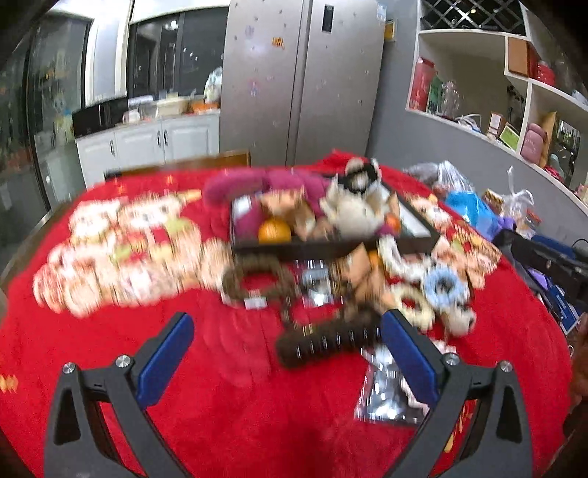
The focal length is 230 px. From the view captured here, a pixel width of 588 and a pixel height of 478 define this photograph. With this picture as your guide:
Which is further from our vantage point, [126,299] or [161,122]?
[161,122]

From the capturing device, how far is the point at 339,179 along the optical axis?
29.2cm

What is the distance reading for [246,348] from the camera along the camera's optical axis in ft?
0.60

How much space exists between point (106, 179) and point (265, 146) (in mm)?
916

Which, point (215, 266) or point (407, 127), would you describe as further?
point (407, 127)

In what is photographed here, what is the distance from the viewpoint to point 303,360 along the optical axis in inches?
6.40

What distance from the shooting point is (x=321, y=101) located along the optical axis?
42.01 inches

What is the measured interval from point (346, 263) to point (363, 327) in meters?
0.09

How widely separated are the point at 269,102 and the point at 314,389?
4.131 feet

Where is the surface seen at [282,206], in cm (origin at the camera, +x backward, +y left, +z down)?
(-26.1, 0.7, -4.7)

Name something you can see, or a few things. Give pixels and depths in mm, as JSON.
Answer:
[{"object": "orange", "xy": [274, 231], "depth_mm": 266}, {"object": "brown scrunchie", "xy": [257, 281], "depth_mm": 243}, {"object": "pink plush", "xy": [257, 184], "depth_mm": 305}, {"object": "cream plush", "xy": [353, 215], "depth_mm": 262}, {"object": "black tray", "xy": [331, 249], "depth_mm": 266}, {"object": "silver foil packet", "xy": [386, 401], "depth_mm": 146}]

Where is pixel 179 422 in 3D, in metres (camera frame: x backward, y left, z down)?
(-0.119, 0.084, 0.135)

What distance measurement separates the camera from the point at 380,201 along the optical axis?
29.1cm

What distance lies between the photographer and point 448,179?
537 mm

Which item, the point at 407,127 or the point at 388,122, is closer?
the point at 407,127

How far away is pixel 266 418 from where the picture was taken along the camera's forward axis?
13.4 centimetres

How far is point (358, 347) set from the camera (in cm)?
17.3

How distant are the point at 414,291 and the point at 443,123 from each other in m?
0.94
